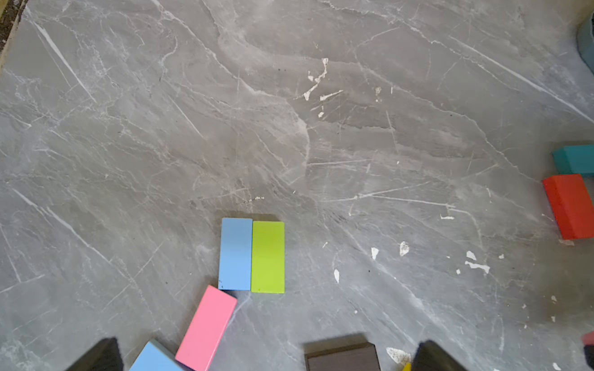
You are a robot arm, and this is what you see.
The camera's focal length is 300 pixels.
Tell me which of the bright pink block at (206, 328) and the red block at (573, 206) sits nearer to the lens. Reply in plain English. The bright pink block, by the look of it.
Say which is more distant from the camera: the sky-blue block at (235, 254) or the teal block at (589, 160). Reply in plain English. the teal block
Estimate depth: the lime-green block at (268, 258). Reply in plain English. Roughly 27.3 cm from the viewpoint.
